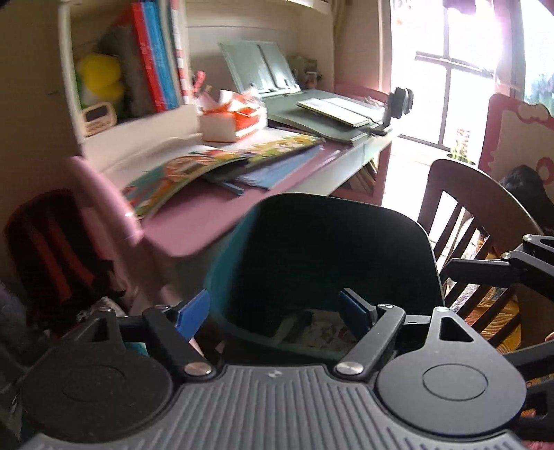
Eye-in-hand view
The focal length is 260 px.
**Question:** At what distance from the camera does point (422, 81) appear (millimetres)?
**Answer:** about 2045 mm

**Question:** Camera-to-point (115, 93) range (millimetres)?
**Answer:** about 453 mm

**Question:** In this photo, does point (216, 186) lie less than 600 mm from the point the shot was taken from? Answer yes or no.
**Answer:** yes

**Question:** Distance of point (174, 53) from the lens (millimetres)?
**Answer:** about 470 mm

